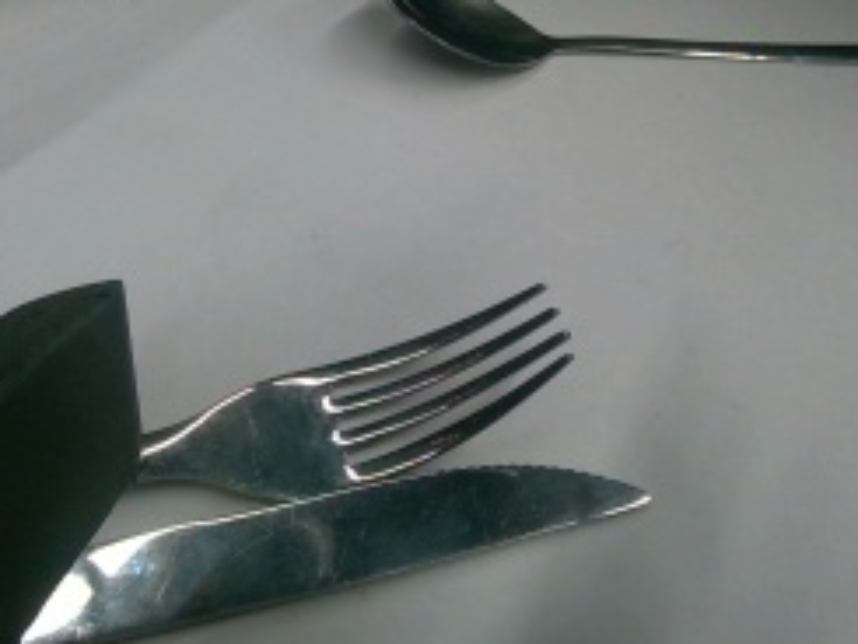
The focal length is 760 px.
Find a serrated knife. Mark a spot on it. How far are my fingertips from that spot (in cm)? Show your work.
Where the fingertips would meet: pixel (498, 305), depth ~ 11.4 cm
Serrated knife: pixel (173, 579), depth ~ 11.6 cm
Ahead = object depth - fingertip depth = 11.6 - 11.4 = 0.2 cm
Right of the fingertips ~ -4.9 cm
Down from the fingertips ~ 4.2 cm
Total distance = sqrt(ahead**2 + right**2 + down**2) = sqrt(0.2**2 + (-4.9)**2 + 4.2**2) = 6.5 cm
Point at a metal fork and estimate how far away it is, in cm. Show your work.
Pixel: (278, 446)
Edge pixels: (182, 479), (555, 348)
Size in pixels = sqrt((555 - 182)**2 + (479 - 348)**2) = 395 px
Physical size ~ 7.3 cm
Distance from the camera = focal length * physical size / size in pixels = 760 * 7.3 / 395 = 14.0 cm
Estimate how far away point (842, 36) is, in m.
0.232
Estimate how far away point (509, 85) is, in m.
0.200
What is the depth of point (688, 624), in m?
0.122
